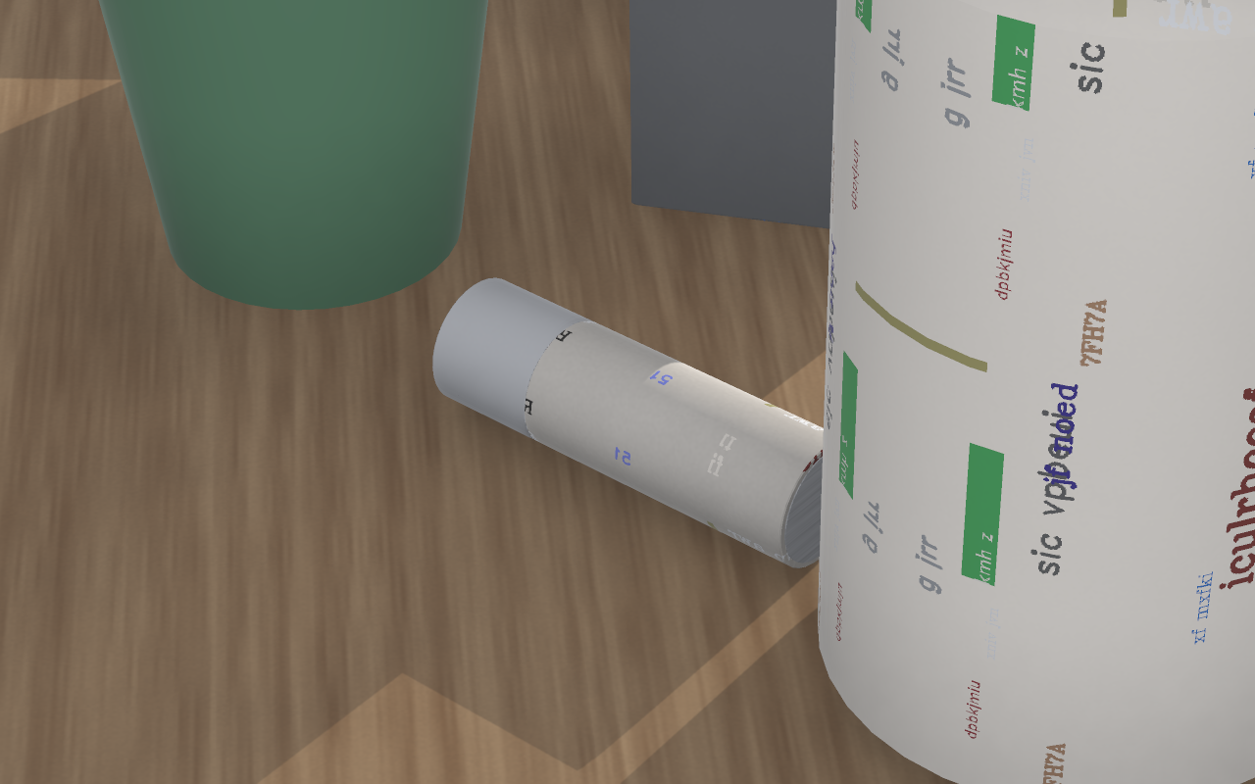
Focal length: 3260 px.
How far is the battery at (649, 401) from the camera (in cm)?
49.4
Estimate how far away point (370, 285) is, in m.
0.551
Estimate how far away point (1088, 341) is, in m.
0.397
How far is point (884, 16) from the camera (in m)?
0.392
